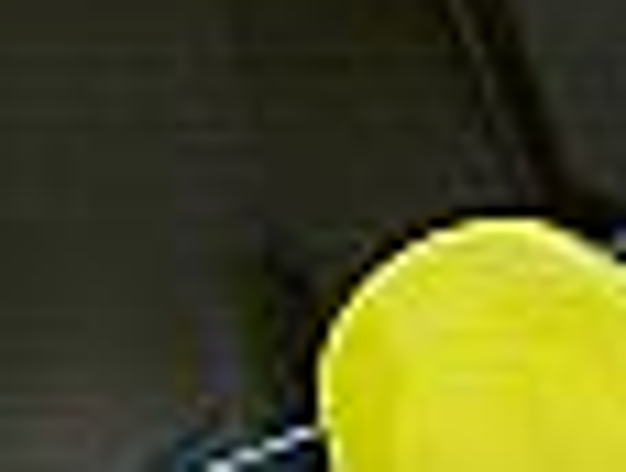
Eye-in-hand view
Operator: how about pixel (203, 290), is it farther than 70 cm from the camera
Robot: No
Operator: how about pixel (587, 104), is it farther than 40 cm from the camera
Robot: Yes
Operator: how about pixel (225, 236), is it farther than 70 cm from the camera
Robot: No
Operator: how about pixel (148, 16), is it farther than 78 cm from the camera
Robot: No
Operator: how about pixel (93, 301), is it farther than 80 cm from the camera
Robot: No
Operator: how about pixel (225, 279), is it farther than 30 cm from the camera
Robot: Yes
